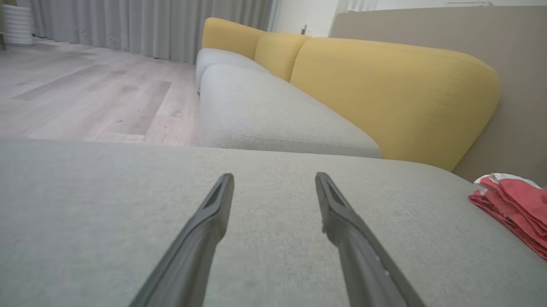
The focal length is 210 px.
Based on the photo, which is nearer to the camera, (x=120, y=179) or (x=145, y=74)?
(x=120, y=179)

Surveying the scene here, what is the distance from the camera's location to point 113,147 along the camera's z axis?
0.28 metres

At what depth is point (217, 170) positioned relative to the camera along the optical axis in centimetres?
27.2

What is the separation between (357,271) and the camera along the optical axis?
0.212ft

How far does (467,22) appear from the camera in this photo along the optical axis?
2.545ft

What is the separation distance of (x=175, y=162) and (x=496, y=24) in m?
1.13

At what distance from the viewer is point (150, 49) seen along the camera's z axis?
2877 mm

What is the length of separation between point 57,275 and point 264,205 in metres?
0.17

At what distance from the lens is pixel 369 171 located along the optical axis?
387 millimetres

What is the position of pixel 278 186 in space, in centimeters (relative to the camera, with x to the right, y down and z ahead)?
(0.7, 3.0, 26.7)

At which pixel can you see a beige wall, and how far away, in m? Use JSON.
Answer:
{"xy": [427, 29], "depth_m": 0.924}

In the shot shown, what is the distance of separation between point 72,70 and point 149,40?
1540 millimetres

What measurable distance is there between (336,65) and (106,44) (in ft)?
10.66

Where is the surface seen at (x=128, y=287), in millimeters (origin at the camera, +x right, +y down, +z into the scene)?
(-93, 80, 130)

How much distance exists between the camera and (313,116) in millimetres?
692

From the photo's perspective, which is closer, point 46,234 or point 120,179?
point 46,234

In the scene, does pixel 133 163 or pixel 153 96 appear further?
pixel 153 96

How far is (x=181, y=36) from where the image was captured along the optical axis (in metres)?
2.92
